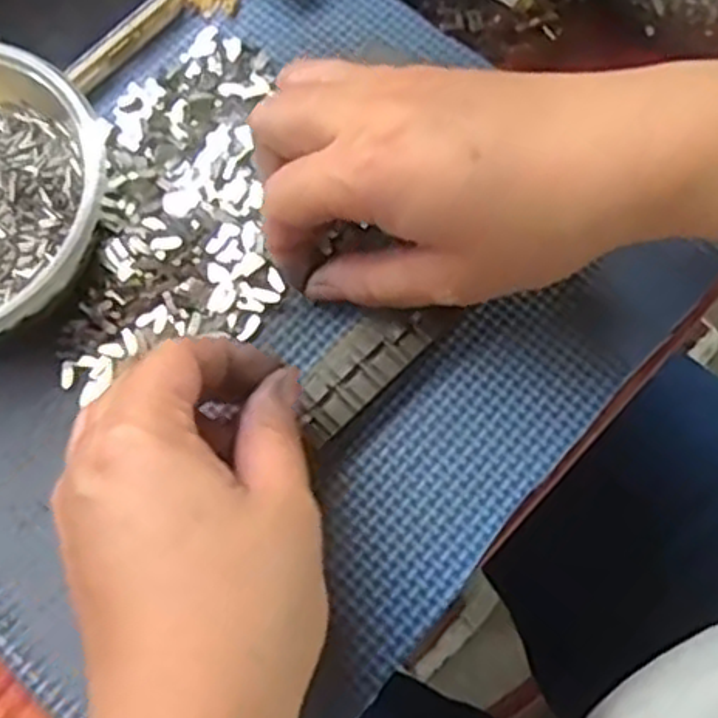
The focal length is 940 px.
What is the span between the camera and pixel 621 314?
334 millimetres

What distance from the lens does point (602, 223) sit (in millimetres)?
269

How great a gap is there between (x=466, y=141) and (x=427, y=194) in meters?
0.018

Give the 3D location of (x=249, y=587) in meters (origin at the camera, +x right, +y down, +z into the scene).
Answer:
(-0.026, 0.055, 0.225)

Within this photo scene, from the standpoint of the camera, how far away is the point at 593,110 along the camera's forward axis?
0.876 feet

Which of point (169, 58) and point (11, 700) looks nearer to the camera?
point (11, 700)

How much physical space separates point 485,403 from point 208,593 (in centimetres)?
13.7

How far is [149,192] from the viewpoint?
34.3 centimetres

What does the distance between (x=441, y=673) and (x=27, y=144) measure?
0.816m

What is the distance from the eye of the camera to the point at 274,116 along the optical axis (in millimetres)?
302

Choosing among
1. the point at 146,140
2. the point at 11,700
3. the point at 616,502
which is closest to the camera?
the point at 11,700

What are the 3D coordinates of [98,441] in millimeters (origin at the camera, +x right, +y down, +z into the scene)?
(-66, 21, 238)

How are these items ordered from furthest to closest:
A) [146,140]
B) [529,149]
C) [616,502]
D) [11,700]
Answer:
[616,502] > [146,140] > [11,700] > [529,149]

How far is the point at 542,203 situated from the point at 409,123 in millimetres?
45

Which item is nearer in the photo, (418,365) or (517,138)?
(517,138)

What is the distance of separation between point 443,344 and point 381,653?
0.105m

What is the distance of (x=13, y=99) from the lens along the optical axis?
34.1cm

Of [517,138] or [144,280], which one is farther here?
[144,280]

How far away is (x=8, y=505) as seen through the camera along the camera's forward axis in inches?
12.45

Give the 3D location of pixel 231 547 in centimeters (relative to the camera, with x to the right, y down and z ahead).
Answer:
(-3.1, 4.5, 22.6)

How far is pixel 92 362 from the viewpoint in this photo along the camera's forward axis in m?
0.329

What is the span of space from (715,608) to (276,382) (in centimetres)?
27.7

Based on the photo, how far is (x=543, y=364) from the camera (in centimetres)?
32.2
